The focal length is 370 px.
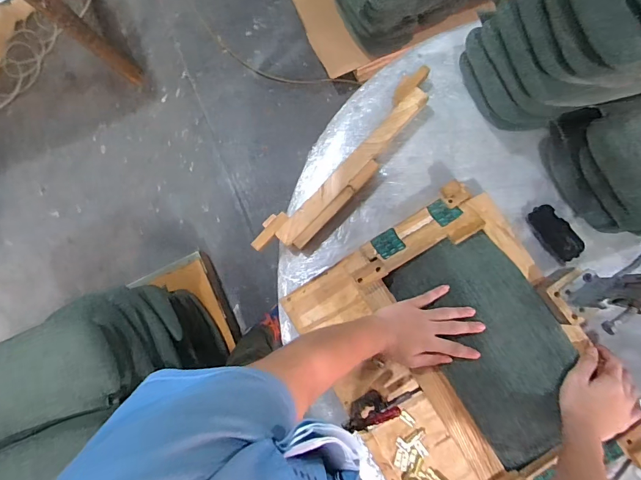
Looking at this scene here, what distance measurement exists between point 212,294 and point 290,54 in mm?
1101

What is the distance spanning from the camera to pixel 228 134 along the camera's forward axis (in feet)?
5.28

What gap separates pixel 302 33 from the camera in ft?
5.26

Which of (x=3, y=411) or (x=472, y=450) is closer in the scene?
(x=472, y=450)

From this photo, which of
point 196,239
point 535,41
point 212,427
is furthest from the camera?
point 196,239

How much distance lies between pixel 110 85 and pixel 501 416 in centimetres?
188.1

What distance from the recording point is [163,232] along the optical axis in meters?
1.52

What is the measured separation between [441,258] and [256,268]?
1.01 meters

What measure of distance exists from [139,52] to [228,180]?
2.480ft

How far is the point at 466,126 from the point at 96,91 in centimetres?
165.1

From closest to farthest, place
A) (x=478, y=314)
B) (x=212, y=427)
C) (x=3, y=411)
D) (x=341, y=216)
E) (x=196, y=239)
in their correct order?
(x=212, y=427) < (x=478, y=314) < (x=341, y=216) < (x=3, y=411) < (x=196, y=239)

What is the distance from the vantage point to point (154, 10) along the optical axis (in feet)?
5.40

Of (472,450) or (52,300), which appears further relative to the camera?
(52,300)

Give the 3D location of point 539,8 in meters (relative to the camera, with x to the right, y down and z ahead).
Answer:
(0.298, -0.315, 0.498)

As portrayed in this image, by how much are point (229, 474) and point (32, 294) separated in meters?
1.82

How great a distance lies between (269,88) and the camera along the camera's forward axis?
1616 mm

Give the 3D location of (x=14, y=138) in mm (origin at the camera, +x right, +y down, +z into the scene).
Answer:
(-1426, -475, 1657)

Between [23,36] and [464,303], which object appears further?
[23,36]

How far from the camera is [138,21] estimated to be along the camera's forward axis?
167.6cm

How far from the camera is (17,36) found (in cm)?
161.8

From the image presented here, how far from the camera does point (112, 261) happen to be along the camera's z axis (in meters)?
1.53

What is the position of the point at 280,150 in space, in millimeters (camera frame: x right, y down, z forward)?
(-175, -392, 1591)

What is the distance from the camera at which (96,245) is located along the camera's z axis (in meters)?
1.53
